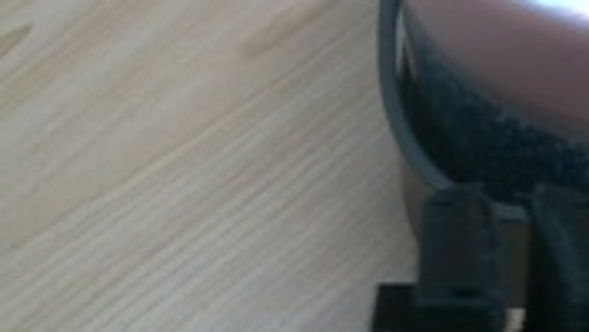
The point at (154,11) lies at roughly 0.213 meters from the camera.
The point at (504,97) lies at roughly 0.111 meters from the camera.
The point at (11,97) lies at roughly 0.207 meters from the camera.
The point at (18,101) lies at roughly 0.206 meters from the camera.
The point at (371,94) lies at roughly 0.183 meters from the camera.
